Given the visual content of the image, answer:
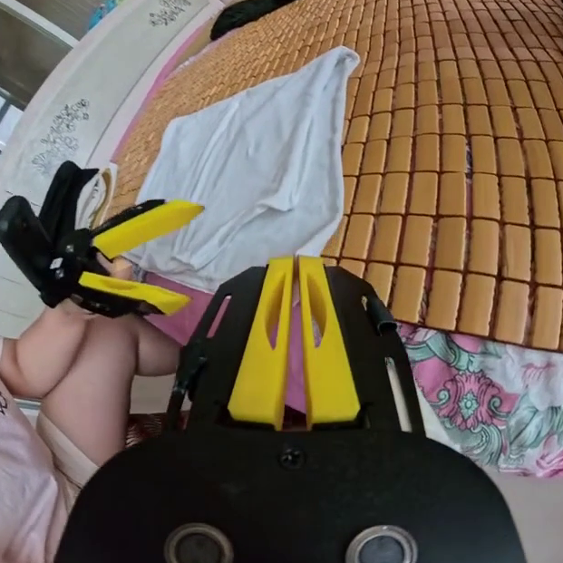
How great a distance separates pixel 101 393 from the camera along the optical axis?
1.284 feet

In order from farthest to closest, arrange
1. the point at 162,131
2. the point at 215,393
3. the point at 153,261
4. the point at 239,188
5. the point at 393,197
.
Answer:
the point at 162,131 → the point at 153,261 → the point at 239,188 → the point at 393,197 → the point at 215,393

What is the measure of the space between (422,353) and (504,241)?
0.322 ft

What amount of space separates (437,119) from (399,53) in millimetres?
152

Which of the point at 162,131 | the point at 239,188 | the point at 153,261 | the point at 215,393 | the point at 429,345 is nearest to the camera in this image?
the point at 215,393

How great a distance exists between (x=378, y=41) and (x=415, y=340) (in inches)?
15.94

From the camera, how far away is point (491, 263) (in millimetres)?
137

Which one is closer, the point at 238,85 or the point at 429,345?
the point at 429,345

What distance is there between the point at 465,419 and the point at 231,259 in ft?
0.875

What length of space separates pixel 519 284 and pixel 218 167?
1.282ft

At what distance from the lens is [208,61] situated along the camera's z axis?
66.7cm

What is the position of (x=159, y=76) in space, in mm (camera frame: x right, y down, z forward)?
(-727, -1150, 1066)

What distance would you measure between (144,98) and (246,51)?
956 mm

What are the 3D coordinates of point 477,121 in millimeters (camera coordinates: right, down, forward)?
(174, -139, 155)

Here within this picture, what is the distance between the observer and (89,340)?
43.4 centimetres

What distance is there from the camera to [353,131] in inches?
9.17

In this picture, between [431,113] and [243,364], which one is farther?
[431,113]

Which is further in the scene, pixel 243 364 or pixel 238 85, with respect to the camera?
pixel 238 85

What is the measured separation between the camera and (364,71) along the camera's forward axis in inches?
9.76

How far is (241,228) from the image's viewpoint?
29.0 cm

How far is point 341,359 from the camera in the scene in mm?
72

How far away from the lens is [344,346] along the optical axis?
0.076 m

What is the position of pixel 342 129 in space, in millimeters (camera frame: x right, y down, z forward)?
(65, -164, 239)
